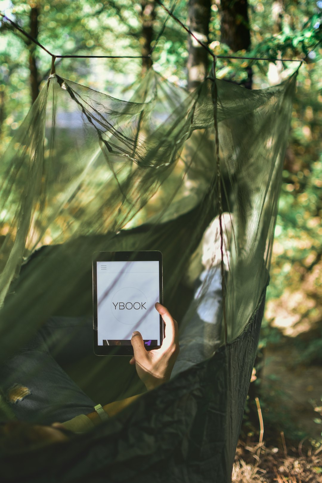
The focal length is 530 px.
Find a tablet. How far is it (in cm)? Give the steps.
Location: (126, 300)
Edge pixels: (121, 354), (130, 252)
Apparent span = √((130 − 121)² + (354 − 252)²) = 102 px
Physical span ≈ 19.8 cm
Distance = focal length × physical span / apparent span = 530 × 19.8 / 102 = 102.9 cm
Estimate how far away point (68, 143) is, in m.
1.033
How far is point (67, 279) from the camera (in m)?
0.987
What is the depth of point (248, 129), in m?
1.033
